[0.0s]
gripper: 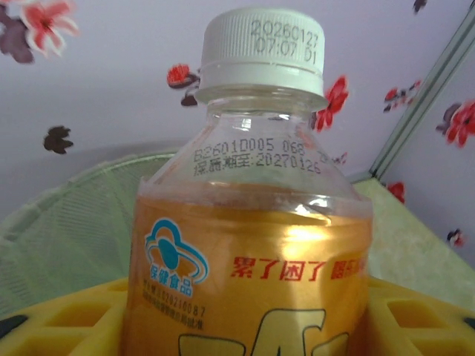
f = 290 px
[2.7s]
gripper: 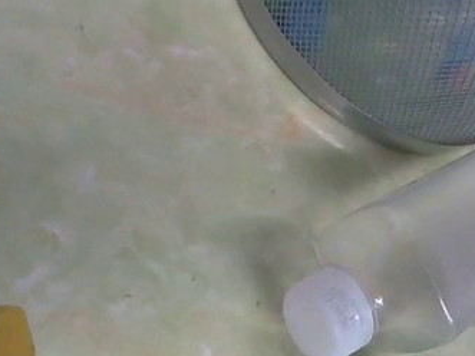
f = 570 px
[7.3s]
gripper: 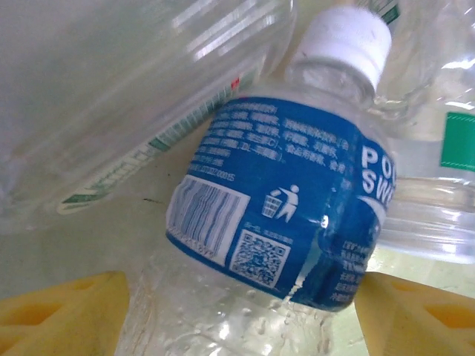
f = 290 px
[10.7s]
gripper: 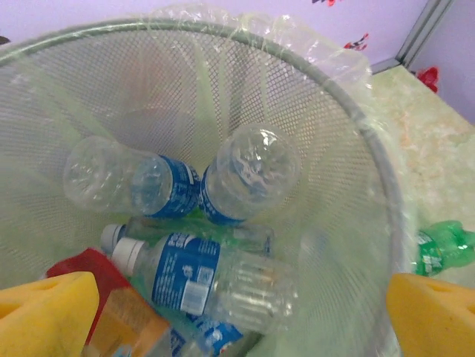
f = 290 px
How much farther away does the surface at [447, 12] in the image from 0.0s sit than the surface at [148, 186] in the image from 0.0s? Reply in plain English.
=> The depth gap between the surface at [148, 186] in the image from 0.0s and the farther surface at [447, 12] in the image from 0.0s is 18 in.
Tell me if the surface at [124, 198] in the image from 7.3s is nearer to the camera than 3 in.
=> no
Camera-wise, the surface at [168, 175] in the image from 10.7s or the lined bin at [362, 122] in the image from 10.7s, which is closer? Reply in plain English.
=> Comparing how far the surface at [168, 175] in the image from 10.7s and the lined bin at [362, 122] in the image from 10.7s are from the camera, the nearer is the lined bin at [362, 122] in the image from 10.7s.
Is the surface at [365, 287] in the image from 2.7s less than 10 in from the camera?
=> yes
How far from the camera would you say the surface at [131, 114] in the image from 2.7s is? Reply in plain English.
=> The z-distance from the camera to the surface at [131, 114] in the image from 2.7s is 9 in.
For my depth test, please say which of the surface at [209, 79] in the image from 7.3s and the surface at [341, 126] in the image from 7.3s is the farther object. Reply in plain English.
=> Given the surface at [209, 79] in the image from 7.3s and the surface at [341, 126] in the image from 7.3s, the farther one from the lens is the surface at [209, 79] in the image from 7.3s.
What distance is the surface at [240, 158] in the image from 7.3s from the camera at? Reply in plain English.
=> The z-distance from the camera to the surface at [240, 158] in the image from 7.3s is 3 in.
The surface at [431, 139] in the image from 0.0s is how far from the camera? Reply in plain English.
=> The z-distance from the camera to the surface at [431, 139] in the image from 0.0s is 27 in.
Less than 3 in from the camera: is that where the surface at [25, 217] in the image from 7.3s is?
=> no
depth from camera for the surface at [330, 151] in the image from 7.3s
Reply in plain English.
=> The scene depth at the surface at [330, 151] in the image from 7.3s is 3 in.
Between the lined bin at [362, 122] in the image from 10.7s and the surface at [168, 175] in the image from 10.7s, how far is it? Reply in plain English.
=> The real-world distance between the surface at [168, 175] in the image from 10.7s and the lined bin at [362, 122] in the image from 10.7s is approximately 7 in.
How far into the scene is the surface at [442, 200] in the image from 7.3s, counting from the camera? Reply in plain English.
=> Looking through the camera, the surface at [442, 200] in the image from 7.3s is about 4 in away.
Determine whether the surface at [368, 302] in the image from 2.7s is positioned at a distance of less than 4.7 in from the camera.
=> no
